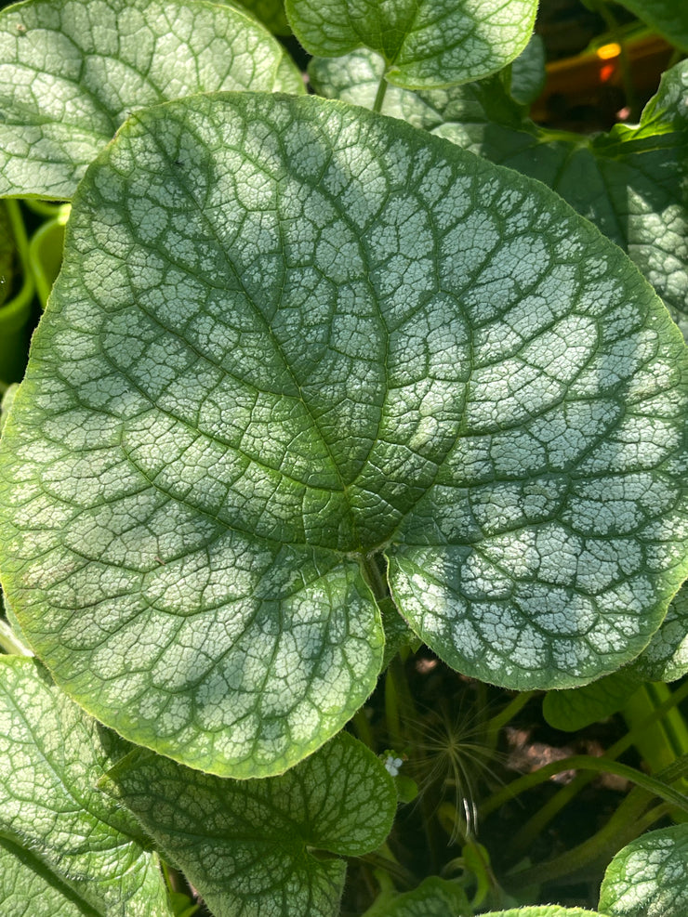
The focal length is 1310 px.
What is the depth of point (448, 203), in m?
0.254
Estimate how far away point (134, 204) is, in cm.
25.1
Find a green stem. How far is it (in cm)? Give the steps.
Location: (597, 843)
Edge pixels: (509, 889), (664, 804)
Size in the image = sqrt((664 - 509)**2 + (889 - 804)**2) = 177 px
True size ~ 4.0 cm
Distance = focal length * true size / size in the image = 1310 * 4.0 / 177 = 29.6 cm
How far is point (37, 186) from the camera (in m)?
0.286
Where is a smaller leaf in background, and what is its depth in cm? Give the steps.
Location: (589, 700)
Edge pixels: (545, 718), (641, 679)
Size in the image = sqrt((641 - 545)**2 + (718 - 679)**2) = 104 px
True size ~ 2.3 cm
Distance = focal length * true size / size in the image = 1310 * 2.3 / 104 = 29.0 cm
